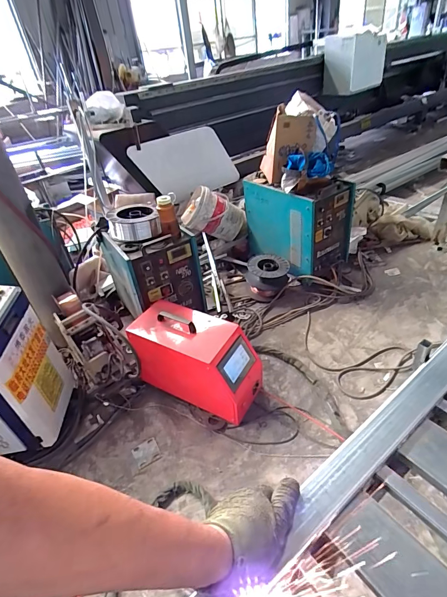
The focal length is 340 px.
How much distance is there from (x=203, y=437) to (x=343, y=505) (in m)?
1.121

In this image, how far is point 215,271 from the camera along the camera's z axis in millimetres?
2511

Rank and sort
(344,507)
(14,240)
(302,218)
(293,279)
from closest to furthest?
(344,507) < (14,240) < (302,218) < (293,279)

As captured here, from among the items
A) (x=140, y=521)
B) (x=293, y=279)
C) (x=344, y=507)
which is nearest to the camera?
(x=140, y=521)

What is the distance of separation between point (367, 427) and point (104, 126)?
254.6 cm

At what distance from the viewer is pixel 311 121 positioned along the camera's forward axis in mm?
1923

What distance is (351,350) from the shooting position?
1829mm

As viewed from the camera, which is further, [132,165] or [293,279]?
[132,165]

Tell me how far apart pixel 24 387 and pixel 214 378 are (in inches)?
28.78

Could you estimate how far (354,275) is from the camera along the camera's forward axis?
7.503ft

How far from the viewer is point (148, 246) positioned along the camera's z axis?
1642 mm

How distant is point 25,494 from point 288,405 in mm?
1432

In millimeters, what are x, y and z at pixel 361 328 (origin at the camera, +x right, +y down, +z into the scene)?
(788, 170, 1946)

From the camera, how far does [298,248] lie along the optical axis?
83.56 inches

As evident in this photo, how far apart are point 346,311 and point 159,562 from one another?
1.938 metres

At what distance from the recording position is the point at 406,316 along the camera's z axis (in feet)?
6.439

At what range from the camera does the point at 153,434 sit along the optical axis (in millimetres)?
1521

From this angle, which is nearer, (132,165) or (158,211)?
(158,211)

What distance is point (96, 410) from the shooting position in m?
1.640

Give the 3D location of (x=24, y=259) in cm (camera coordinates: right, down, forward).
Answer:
(-98.6, -19.1, 168.7)

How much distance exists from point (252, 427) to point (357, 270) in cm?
140.1

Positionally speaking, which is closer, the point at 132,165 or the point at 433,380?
the point at 433,380

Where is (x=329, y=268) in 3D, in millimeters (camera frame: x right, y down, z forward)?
(679, -194, 2186)
